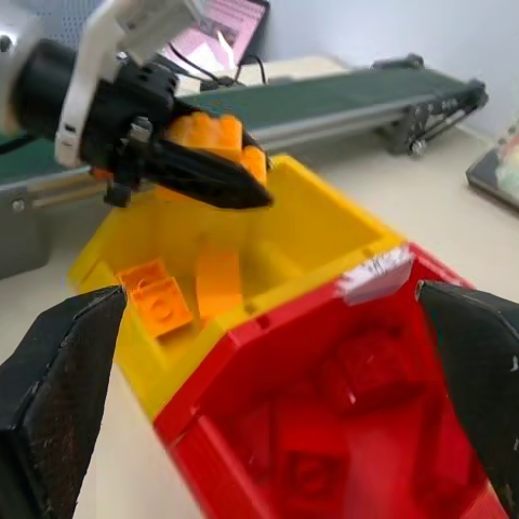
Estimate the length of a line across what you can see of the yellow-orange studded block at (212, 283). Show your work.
Real size ≈ 3.0 cm
Edge pixels: (196, 285), (240, 281)
Size in pixels = √((240 − 196)² + (285 − 281)²) = 44 px
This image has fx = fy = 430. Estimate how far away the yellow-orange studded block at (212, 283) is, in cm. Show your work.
Distance = focal length × real size / size in pixels = 430 × 3.0 / 44 = 29.3 cm
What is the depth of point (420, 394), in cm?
25.4
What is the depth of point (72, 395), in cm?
7.2
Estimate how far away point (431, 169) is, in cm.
50.6
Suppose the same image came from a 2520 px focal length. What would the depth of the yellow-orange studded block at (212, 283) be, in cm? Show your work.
Distance = focal length × real size / size in pixels = 2520 × 3.0 / 44 = 171.8 cm
